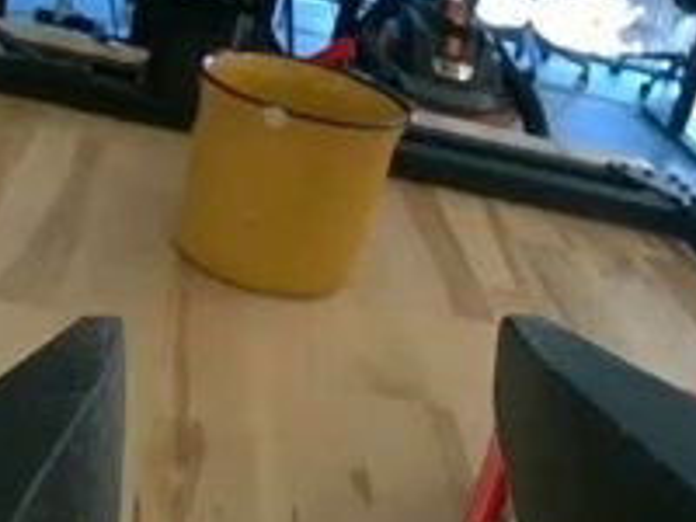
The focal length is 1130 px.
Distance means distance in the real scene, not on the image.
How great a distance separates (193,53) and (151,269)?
0.761 feet

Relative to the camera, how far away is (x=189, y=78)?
2.432 ft

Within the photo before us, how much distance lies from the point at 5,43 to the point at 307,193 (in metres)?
0.311

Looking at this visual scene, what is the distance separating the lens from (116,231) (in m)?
0.577

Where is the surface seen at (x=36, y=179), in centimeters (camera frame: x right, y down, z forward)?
(-17.3, -4.5, 61.4)

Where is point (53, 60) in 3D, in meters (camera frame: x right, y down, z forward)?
(-0.197, -0.134, 0.736)

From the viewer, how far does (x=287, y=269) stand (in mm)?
550

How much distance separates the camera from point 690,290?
727 mm

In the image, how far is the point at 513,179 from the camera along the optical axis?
80.2 cm

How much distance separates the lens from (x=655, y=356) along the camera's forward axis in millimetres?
617

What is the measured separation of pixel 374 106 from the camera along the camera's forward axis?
59.0cm

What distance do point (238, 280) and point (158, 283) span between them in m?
0.041

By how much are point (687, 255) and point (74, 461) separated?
0.752m

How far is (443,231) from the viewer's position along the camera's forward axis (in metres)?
0.710

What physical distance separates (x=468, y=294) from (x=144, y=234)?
0.178 meters

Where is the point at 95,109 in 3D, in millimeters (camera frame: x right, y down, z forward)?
(-169, -101, 742)

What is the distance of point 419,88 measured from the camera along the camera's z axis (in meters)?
2.817
